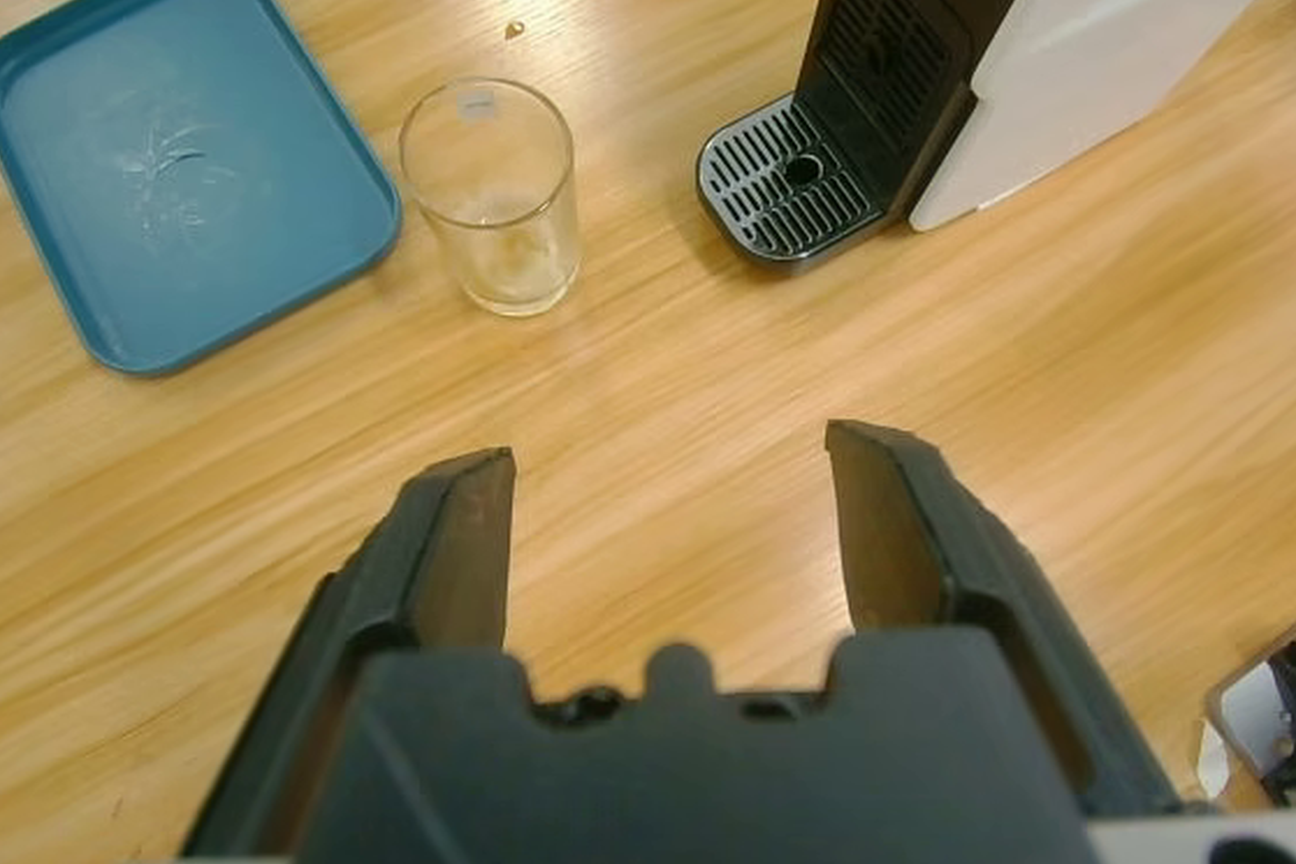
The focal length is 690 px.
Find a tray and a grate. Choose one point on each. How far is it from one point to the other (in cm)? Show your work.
Tray: at (170, 149), depth ≈ 36.9 cm
Grate: at (794, 177), depth ≈ 36.0 cm
Gap across the image ≈ 33.6 cm
Depth gap = 36.9 − 36.0 = 0.9 cm
Distance = √(gap across the image² + depth gap²) = √(33.6² + 0.9²) = 33.6 cm
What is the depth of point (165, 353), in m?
0.346
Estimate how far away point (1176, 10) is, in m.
0.279
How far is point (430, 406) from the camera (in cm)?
34.5
